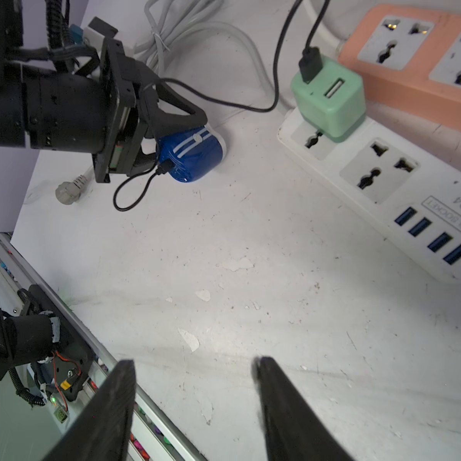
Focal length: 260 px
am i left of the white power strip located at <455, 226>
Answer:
Yes.
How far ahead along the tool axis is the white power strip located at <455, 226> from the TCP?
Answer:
Approximately 7.7 cm.
